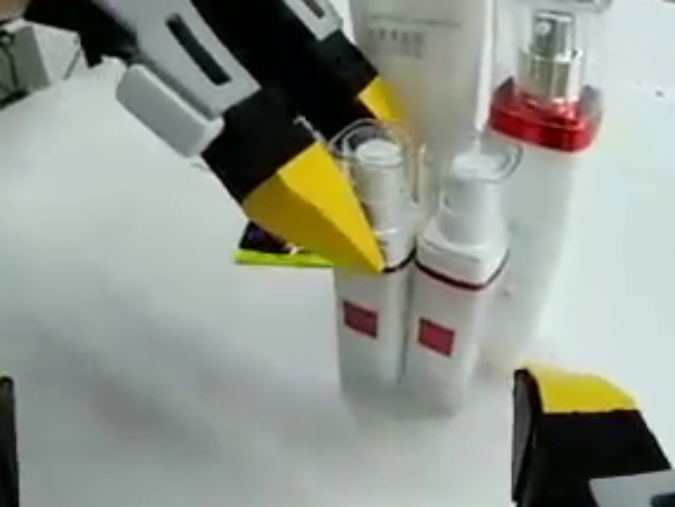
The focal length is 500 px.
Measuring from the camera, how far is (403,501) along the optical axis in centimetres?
18.4

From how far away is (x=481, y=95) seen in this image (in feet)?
0.57

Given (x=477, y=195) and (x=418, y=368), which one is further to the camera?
(x=418, y=368)

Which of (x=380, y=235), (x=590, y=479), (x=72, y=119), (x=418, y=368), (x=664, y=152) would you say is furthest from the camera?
(x=72, y=119)

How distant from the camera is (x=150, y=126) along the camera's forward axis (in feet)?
0.44

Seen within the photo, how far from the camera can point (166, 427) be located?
0.698ft

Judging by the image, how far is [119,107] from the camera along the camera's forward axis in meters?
0.50

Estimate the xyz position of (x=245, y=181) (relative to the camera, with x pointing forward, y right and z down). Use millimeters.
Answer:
(141, -26, -20)

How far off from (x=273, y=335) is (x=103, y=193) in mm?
210

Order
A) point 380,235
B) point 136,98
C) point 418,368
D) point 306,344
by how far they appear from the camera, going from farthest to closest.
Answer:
point 306,344 > point 418,368 > point 380,235 > point 136,98

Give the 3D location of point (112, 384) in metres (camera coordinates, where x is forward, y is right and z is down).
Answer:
(0.230, -0.109, 0.070)

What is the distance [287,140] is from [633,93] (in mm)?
474

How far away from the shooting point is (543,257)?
0.581 ft

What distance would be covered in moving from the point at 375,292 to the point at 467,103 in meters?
0.08

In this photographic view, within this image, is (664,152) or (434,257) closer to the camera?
(434,257)

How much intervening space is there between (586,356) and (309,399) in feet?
0.45

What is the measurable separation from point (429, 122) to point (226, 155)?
8.6 centimetres

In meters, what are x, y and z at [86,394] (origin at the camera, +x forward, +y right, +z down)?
(0.225, -0.122, 0.076)

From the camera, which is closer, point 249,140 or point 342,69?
point 249,140

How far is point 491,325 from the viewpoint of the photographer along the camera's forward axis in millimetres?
206

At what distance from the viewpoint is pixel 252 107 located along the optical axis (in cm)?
13.8

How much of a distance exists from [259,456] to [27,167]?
1.238 feet

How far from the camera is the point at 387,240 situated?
16.3 cm
